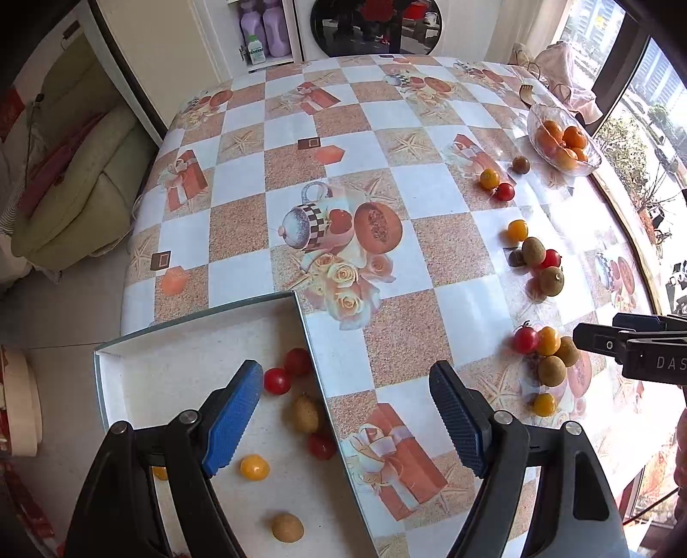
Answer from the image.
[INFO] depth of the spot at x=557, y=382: 16 centimeters
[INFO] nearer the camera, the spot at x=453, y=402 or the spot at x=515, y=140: The spot at x=453, y=402
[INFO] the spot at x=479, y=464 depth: 6 centimeters
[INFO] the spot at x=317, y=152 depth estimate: 26 centimeters
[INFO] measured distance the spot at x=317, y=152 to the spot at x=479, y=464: 29 centimeters
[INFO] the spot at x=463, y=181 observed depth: 24 centimeters
